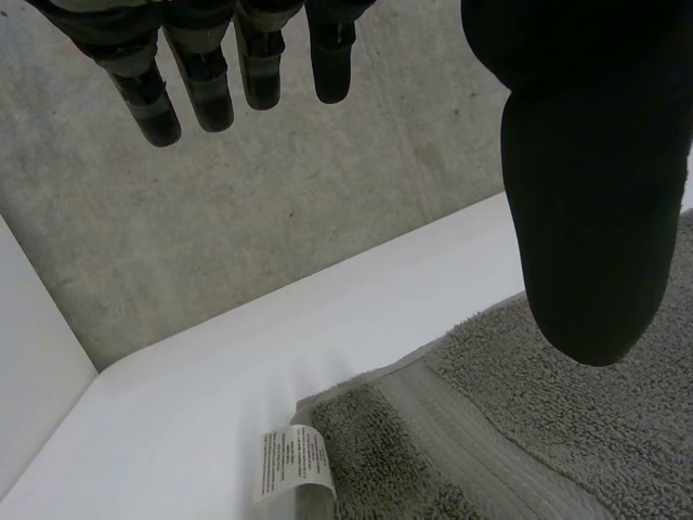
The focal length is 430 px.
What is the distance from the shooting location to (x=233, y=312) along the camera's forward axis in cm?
64.0

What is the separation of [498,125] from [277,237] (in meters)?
0.408

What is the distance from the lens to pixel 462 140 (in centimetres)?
69.3

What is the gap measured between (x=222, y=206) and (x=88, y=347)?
0.288 meters

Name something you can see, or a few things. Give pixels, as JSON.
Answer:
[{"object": "white label", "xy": [293, 464]}]

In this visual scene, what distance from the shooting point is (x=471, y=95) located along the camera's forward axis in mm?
681

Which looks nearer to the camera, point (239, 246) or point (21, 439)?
point (21, 439)

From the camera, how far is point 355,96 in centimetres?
64.1

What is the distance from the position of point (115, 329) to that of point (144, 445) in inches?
13.05

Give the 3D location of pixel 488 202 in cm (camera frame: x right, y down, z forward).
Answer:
(23.2, -10.1, 69.8)

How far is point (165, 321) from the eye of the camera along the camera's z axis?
64.4cm

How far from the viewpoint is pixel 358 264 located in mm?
630

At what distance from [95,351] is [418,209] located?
0.542m

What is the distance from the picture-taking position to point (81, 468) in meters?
0.362

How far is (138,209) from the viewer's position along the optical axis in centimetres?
60.5

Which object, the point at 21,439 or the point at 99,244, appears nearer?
the point at 21,439

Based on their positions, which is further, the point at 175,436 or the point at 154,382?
the point at 154,382

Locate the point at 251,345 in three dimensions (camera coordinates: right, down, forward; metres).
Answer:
(-0.108, 0.092, 0.480)
